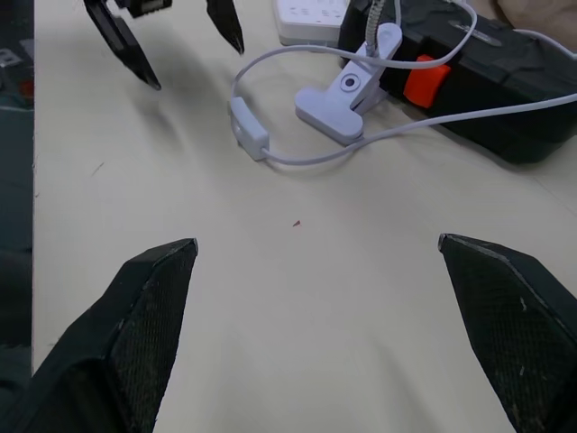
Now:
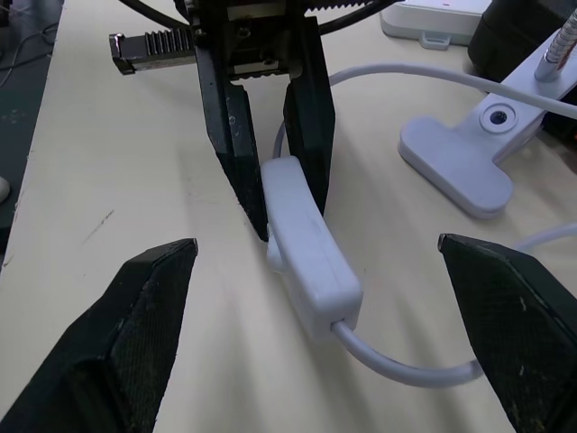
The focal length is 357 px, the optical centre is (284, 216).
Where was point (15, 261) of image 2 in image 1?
[39, 192]
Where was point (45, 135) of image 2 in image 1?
[43, 120]
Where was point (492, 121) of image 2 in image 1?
[347, 85]
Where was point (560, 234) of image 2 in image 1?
[399, 149]
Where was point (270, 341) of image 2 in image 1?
[219, 216]
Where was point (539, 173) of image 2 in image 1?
[387, 118]
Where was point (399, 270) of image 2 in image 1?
[298, 175]
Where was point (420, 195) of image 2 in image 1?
[310, 135]
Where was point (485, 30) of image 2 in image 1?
[343, 34]
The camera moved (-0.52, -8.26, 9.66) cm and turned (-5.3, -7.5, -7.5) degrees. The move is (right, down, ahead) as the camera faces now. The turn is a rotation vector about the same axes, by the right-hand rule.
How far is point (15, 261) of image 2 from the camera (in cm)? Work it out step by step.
Same point in image 1: (39, 192)
Lens distortion: small
Without the rotation = (39, 192) rotated by (5.3, 7.5, 7.5) degrees = (106, 135)
Disparity in y = 135 - 261 = -126 px
Pixels from centre = 135 - 216 = -81 px
Depth = (focal length · move down - pixels from centre · move ahead) / disparity = (357 · (-8.26) - (-81) · 9.66) / (-126) = (-2948.82 - (-782.46)) / (-126) = -2166.36 / (-126) = 17.2 cm
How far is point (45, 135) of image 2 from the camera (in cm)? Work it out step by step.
Same point in image 1: (43, 120)
Lens distortion: small
Without the rotation = (43, 120) rotated by (5.3, 7.5, 7.5) degrees = (115, 65)
Disparity in x = 115 - 45 = 70 px
Pixels from centre = 115 - 284 = -169 px
Depth = (focal length · move right - pixels from centre · move ahead) / disparity = (357 · (-0.52) - (-169) · 9.66) / 70 = (-185.64 - (-1632.54)) / 70 = 1446.9 / 70 = 20.7 cm
